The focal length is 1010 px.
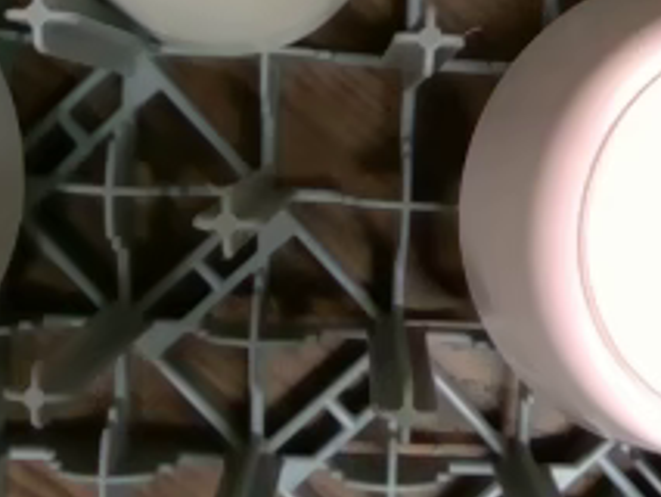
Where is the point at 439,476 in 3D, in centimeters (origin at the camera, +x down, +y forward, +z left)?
(6.4, 28.5, -3.1)

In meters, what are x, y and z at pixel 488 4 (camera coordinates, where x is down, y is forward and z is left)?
(-0.068, 0.279, -0.045)

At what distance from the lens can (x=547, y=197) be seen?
19.7 cm

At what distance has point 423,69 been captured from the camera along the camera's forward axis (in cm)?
25.9

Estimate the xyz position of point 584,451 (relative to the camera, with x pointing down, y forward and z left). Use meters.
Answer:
(0.058, 0.282, -0.073)

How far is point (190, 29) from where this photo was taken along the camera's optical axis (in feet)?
0.754

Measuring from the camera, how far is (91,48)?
246mm

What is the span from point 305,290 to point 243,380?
0.102 feet

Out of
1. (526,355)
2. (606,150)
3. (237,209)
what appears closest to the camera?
(606,150)

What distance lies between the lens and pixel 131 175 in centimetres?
28.0

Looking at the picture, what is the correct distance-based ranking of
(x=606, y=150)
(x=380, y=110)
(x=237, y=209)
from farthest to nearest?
(x=380, y=110) → (x=237, y=209) → (x=606, y=150)

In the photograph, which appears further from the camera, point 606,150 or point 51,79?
point 51,79

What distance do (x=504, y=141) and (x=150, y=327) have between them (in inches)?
4.39

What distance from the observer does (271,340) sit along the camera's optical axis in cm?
28.5

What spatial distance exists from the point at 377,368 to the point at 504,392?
4.8cm

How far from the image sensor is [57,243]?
28.1 centimetres

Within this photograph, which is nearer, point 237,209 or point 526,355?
point 526,355

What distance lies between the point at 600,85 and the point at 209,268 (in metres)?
0.126

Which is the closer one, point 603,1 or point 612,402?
point 612,402

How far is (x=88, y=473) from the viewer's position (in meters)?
0.280

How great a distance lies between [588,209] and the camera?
0.637ft

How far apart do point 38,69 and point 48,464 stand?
10.6cm

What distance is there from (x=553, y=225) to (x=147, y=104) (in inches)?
5.16
